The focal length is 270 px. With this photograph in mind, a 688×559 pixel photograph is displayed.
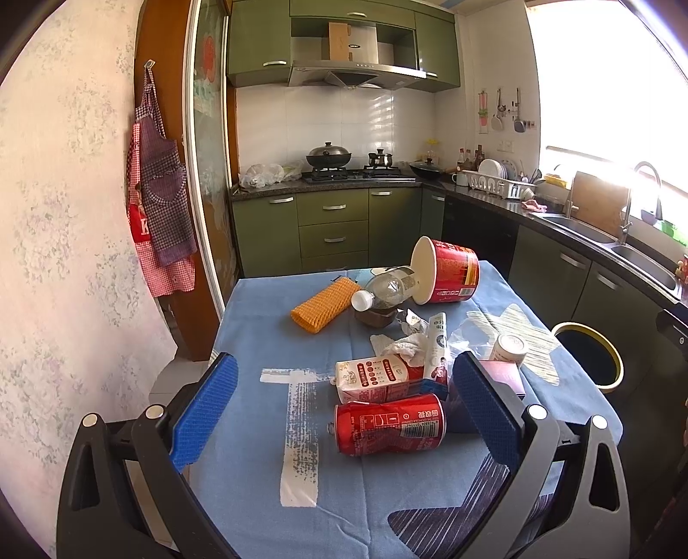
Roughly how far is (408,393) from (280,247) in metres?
1.50

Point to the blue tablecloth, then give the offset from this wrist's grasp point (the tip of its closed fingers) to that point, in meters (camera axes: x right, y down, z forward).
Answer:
(258, 336), offset (-0.144, 0.057, 0.311)

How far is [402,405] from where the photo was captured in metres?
0.24

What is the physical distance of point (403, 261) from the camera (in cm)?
196.6

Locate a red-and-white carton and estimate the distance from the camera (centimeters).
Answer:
[376,379], 31.5 centimeters

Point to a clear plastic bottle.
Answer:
(387, 290)

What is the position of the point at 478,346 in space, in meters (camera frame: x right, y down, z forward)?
(0.233, 0.107, 0.397)

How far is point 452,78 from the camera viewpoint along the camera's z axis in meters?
1.49

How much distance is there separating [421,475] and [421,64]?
2.25 m

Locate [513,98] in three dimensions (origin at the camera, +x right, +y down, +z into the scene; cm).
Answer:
(117.8, -126.9, 118.5)

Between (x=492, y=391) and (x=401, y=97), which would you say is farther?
(x=401, y=97)

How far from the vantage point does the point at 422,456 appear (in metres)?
0.24

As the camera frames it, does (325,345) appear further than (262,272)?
No

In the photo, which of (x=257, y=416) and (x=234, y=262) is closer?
(x=257, y=416)

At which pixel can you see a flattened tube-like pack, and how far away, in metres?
(437, 344), 0.322 metres

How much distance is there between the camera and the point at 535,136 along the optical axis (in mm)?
1144

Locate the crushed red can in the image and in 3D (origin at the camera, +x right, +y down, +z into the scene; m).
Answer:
(389,425), at (0.046, 0.135, 0.223)

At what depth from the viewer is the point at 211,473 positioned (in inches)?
8.56

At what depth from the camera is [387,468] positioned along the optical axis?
0.772ft

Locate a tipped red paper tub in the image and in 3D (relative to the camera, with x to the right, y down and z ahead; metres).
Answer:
(449,271), at (0.195, -0.021, 0.448)

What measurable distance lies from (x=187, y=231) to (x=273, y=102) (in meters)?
1.40

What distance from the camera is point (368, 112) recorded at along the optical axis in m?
1.86

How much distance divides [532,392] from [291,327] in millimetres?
420
